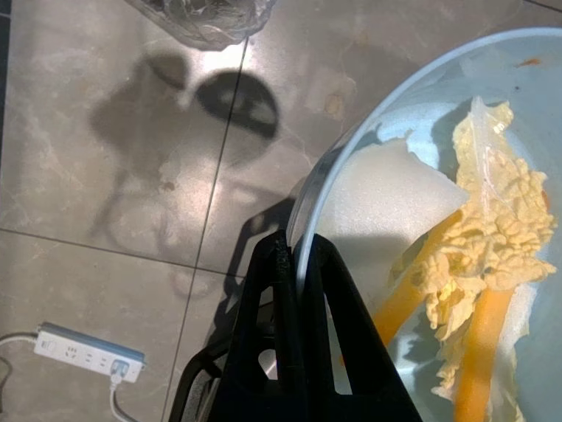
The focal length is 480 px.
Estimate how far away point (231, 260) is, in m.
0.963
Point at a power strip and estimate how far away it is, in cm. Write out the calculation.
Location: (63, 345)
Edge pixels: (37, 337), (141, 369)
Apparent size = √((141 - 37)² + (369 - 337)²) = 109 px
Actual size ≈ 21.5 cm
Distance = focal length × actual size / apparent size = 480 × 21.5 / 109 = 94.7 cm
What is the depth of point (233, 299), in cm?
99.1
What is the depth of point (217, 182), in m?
0.903
